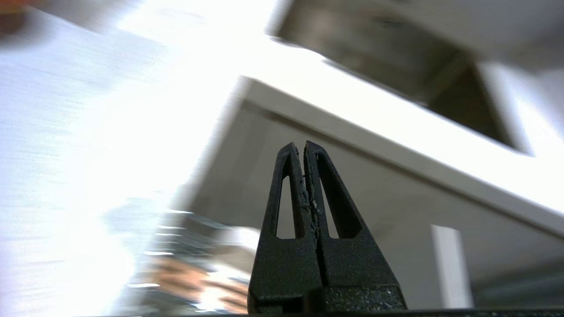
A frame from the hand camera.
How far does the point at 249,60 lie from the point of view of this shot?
38.2 centimeters
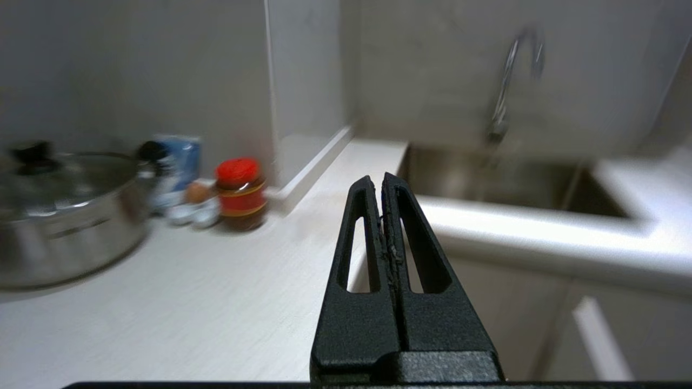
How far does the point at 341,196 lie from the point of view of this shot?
67.3 centimeters
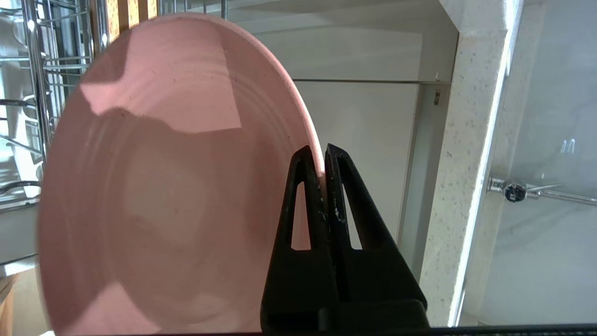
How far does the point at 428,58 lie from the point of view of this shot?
32.6 centimeters
